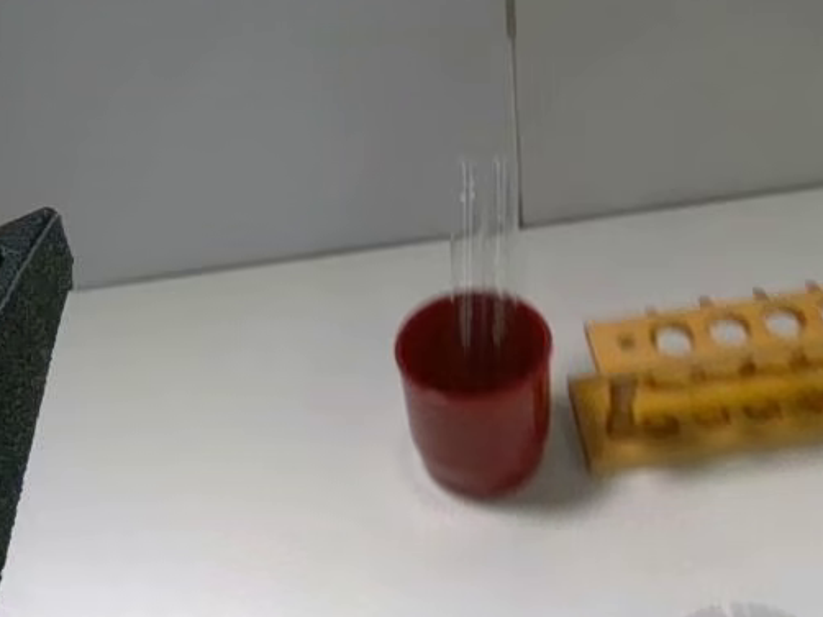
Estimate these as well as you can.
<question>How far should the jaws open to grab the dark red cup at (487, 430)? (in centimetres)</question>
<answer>Somewhere near 7.3 centimetres.</answer>
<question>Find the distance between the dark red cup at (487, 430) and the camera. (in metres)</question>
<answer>Maybe 0.540 metres.</answer>
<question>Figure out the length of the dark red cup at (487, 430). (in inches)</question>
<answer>I'd put the dark red cup at (487, 430) at 4.4 inches.</answer>
